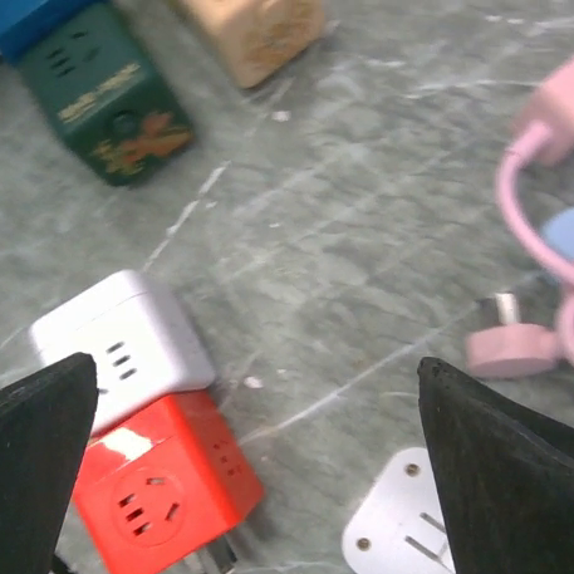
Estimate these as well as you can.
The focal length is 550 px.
Query: If the robot turned its wrist camera as little as possible so that the white power strip located at 123,323 just slipped out of view, would it turn right or left?
Result: right
Query: Of two statements, 'the white power strip located at 123,323 is left of the centre' and 'the white power strip located at 123,323 is right of the centre', which is false, the second or the first?
Result: the second
Query: If the picture loses rows of pixels from its bottom, does the white power strip located at 123,323 outlast the white socket strip located at 397,552?
Result: yes
Query: Would telling the robot to swing its gripper rightward in the camera frame send it away from it or toward it, with respect to the white socket strip located at 397,552?
Result: toward it
Query: Which half of the picture would contain the white socket strip located at 397,552, left or right, after a flip that keeps the left and right edges where they are?
Result: right
